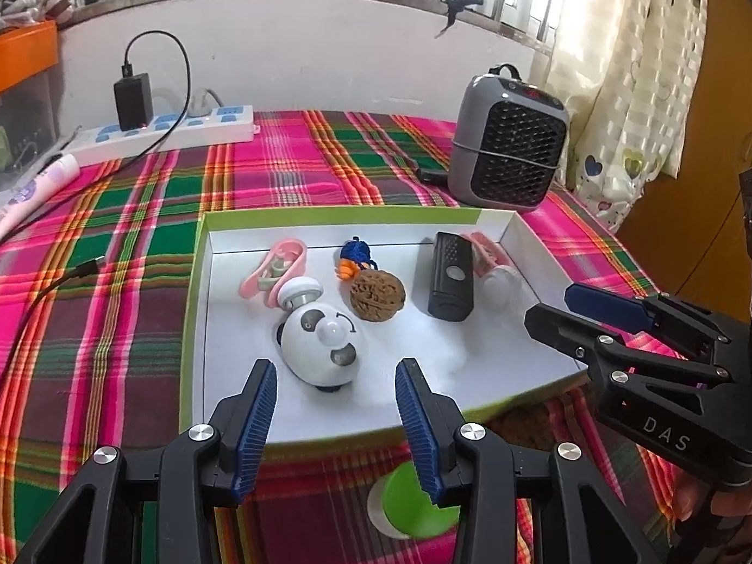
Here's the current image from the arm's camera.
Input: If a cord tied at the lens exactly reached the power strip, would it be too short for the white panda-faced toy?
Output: no
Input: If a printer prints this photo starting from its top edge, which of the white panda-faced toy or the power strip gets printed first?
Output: the power strip
